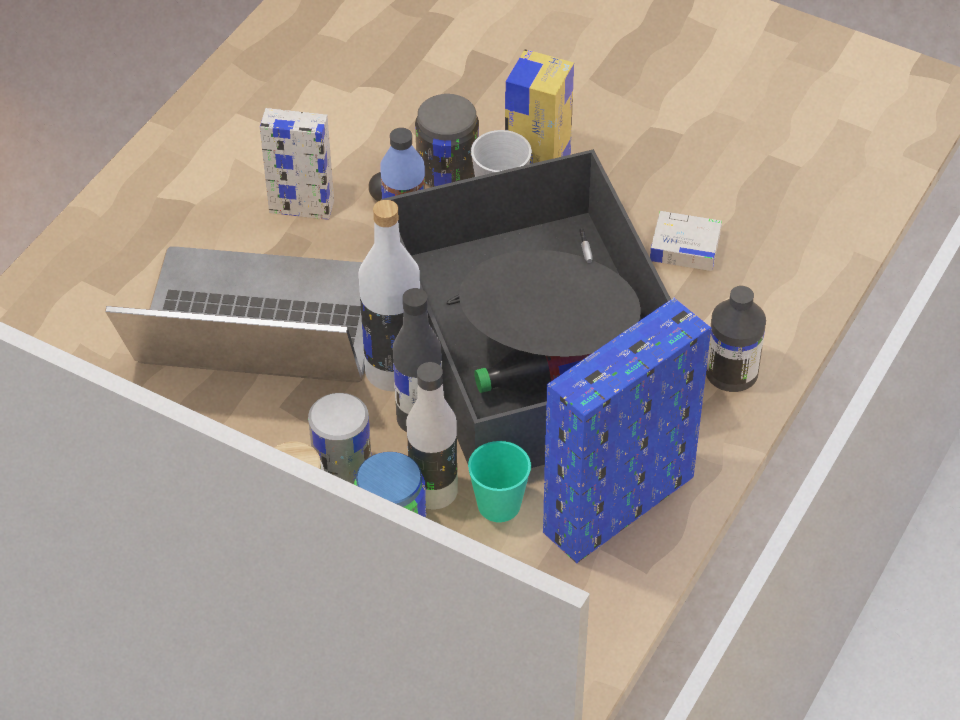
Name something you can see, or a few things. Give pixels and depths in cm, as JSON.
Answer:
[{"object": "box", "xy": [297, 163], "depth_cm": 293.5}]

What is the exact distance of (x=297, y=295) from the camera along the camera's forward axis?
2905mm

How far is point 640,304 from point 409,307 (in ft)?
1.33

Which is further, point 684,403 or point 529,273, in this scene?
point 529,273

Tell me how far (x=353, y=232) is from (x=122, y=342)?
359mm

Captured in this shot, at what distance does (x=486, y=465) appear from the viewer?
267.5 centimetres

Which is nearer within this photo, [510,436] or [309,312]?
[510,436]

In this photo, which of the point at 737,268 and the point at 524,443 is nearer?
the point at 524,443

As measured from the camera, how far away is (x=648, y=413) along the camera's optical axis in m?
2.52

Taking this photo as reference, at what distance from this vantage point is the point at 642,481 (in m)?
2.62

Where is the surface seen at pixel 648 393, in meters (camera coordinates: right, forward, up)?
(0.194, 2.491, -0.039)

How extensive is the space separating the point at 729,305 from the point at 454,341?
14.80 inches

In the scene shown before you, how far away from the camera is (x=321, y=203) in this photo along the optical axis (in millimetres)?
2988

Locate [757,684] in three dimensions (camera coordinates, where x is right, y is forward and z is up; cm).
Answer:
(34.8, 271.2, -40.6)

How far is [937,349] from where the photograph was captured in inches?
117.98

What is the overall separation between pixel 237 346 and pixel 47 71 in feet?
5.29

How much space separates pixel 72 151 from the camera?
4019 mm

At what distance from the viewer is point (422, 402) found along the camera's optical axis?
8.390 feet
